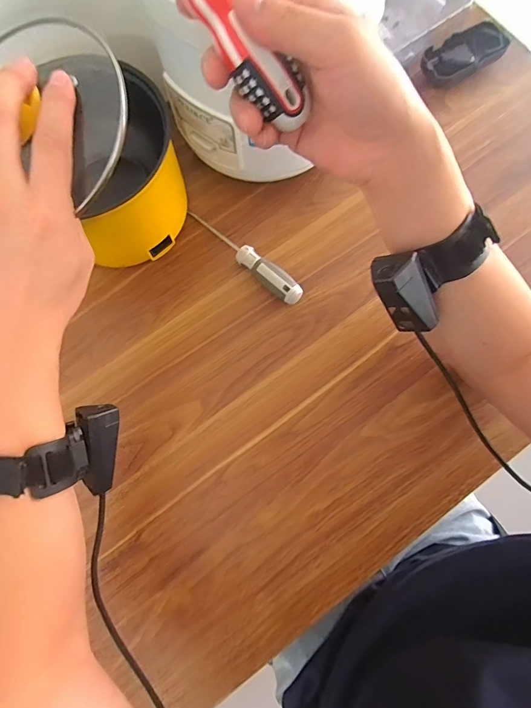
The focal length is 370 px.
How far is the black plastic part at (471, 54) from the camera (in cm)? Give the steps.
Opposite edges: (424, 76), (504, 31)
True span parallel to the image plane ≈ 12.2 cm
Span in the image = √((504 − 424)² + (76 − 31)²) = 92 px
Depth = focal length × true span ÷ span in the image = 370 × 12.2 ÷ 92 = 49.1 cm
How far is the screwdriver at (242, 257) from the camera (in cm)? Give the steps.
Opposite edges: (190, 211), (299, 301)
True span parallel to the image plane ≈ 16.3 cm
Span in the image = √((299 − 190)² + (301 − 211)²) = 141 px
Depth = focal length × true span ÷ span in the image = 370 × 16.3 ÷ 141 = 42.8 cm
